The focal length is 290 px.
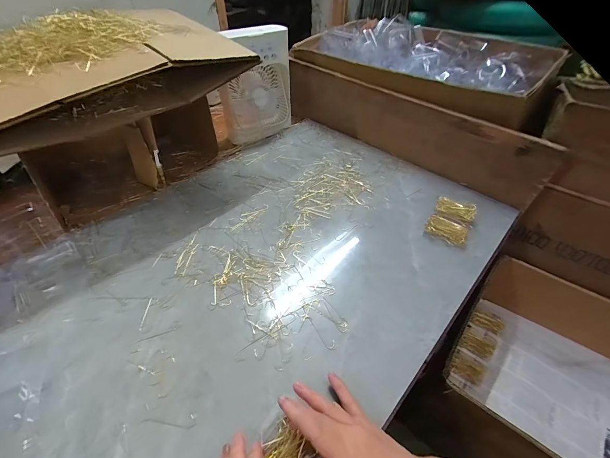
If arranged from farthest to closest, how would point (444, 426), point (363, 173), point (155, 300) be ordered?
point (363, 173), point (444, 426), point (155, 300)

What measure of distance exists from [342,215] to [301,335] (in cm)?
27.0

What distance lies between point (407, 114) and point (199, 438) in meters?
0.772

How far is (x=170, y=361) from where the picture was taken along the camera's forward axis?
0.392 m

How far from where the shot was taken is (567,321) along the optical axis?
61.2 cm

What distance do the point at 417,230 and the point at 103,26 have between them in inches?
26.04

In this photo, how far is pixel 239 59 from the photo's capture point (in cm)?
54.2

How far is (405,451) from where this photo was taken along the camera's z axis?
11.92 inches

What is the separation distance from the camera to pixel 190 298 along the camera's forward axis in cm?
46.0

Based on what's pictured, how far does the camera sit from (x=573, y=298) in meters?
0.576

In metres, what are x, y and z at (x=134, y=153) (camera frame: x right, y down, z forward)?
(-0.351, -0.156, 0.607)

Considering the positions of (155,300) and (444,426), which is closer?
(155,300)

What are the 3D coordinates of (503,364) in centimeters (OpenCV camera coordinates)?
(43.1, 29.4, 63.3)

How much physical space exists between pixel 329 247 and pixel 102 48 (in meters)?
0.499

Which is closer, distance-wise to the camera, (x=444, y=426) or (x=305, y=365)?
(x=305, y=365)

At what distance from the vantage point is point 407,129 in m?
0.780

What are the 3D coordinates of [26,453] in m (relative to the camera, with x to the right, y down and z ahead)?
(-0.304, 0.245, 0.322)

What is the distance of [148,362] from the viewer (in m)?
0.391

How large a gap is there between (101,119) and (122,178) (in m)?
0.231

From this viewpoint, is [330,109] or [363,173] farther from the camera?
[330,109]

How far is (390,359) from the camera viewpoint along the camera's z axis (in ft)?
1.292

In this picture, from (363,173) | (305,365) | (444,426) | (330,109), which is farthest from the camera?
(330,109)

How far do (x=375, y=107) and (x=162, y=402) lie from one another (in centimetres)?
77.7
